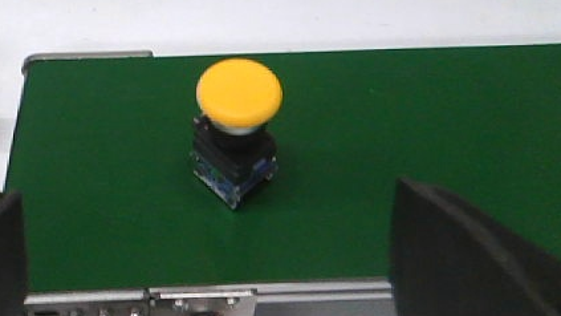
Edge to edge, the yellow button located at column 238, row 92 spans 38 mm.
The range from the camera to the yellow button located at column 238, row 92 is 286 mm.
